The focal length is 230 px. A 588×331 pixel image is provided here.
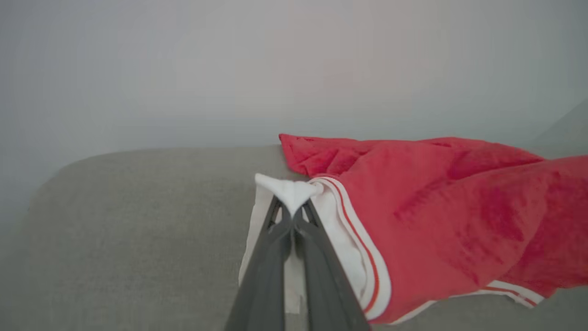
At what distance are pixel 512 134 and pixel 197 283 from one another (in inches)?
25.83

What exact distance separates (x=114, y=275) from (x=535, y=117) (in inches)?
30.87

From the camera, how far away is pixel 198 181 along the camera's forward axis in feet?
1.090

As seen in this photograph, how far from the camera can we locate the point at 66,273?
246mm

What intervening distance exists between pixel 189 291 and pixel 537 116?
710 mm

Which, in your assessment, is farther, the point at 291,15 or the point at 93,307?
the point at 291,15

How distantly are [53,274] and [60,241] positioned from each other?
0.045 metres

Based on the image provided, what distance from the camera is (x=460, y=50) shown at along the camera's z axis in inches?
14.66

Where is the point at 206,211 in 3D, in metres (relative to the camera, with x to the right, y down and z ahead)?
(-0.113, 0.070, 0.298)

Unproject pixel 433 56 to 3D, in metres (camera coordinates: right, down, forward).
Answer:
(0.242, -0.175, 0.377)

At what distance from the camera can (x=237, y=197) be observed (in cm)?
31.2

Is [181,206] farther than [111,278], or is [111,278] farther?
[181,206]

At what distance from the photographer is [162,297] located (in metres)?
0.229

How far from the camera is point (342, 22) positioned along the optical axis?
13.51 inches

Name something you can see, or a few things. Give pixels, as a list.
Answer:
- pale wall (183, 69)

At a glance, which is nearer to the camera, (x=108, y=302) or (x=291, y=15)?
(x=108, y=302)

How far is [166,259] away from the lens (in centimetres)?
25.5

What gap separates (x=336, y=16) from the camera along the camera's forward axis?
34.2cm
